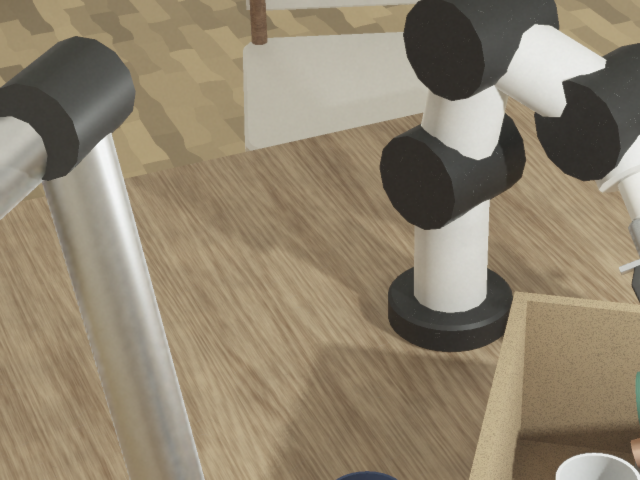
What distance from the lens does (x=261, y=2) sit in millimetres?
2813

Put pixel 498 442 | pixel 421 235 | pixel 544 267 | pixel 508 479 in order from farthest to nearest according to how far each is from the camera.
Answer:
pixel 544 267 > pixel 421 235 > pixel 508 479 > pixel 498 442

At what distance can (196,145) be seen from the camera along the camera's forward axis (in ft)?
11.514

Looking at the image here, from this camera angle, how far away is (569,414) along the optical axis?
1.595 m

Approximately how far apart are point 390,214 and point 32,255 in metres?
0.436

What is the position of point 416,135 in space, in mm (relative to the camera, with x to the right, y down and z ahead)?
(98, -106, 1656)

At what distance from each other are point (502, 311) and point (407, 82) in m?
1.014

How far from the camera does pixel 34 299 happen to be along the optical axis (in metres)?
1.865

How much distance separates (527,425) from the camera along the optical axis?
5.295 feet

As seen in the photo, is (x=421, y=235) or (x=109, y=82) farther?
(x=421, y=235)

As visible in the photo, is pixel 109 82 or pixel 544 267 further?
pixel 544 267

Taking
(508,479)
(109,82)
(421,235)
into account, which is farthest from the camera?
(421,235)

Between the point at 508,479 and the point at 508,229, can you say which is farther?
the point at 508,229

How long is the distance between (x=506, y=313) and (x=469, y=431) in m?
0.175

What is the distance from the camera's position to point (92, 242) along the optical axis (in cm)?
104.1

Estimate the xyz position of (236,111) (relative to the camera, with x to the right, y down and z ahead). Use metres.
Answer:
(-0.186, -0.287, 3.639)

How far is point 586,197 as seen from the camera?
2027mm

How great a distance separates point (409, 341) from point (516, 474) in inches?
9.47

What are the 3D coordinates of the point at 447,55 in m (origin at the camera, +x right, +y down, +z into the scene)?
(0.123, -0.177, 1.568)

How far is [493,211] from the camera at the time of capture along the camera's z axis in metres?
2.004

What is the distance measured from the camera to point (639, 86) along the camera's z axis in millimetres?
1572

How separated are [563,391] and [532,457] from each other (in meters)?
0.074

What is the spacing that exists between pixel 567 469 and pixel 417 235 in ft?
1.230
